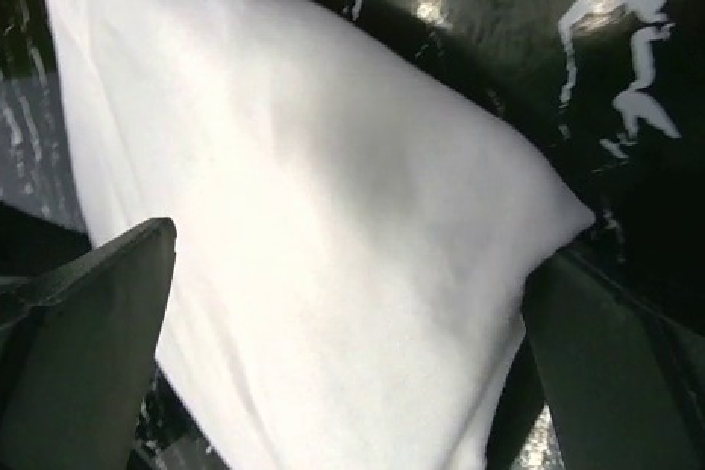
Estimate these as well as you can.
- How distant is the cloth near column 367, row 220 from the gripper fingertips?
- 8 millimetres
